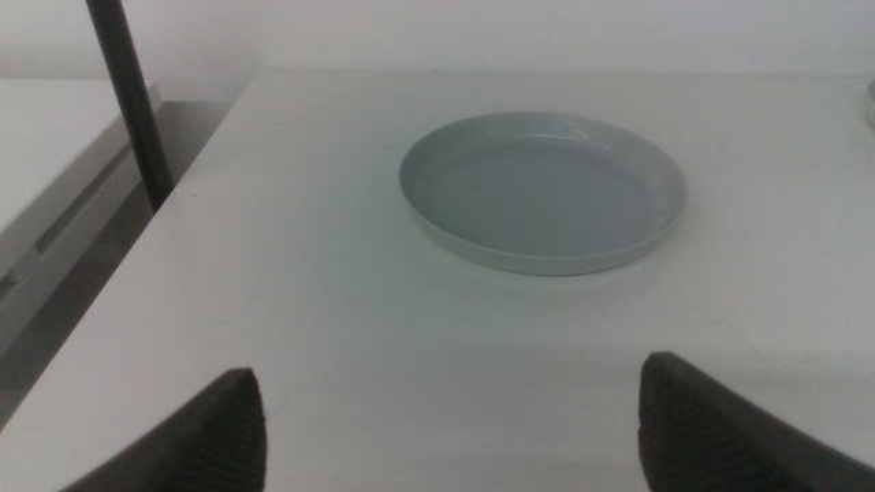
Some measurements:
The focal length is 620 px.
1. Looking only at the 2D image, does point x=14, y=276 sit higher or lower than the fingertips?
Higher.
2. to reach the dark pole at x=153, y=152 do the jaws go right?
Nope.
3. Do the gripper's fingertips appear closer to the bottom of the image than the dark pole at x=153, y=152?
Yep.
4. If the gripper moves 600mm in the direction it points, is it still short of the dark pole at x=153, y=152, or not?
Nope.
